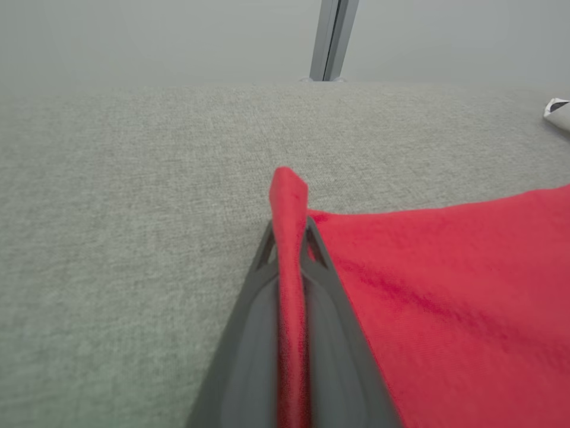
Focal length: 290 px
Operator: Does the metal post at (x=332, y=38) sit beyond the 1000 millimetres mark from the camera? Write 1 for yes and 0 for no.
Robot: 0
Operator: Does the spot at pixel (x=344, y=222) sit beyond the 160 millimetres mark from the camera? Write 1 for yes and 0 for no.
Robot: 0
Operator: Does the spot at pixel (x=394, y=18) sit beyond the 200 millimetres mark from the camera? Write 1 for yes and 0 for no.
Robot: 1
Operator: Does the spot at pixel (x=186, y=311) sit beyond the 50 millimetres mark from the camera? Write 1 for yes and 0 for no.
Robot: 1
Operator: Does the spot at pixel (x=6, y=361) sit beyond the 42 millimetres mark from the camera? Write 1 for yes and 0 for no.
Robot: 1
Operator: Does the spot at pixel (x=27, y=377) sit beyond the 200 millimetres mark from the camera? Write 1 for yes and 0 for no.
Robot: 0
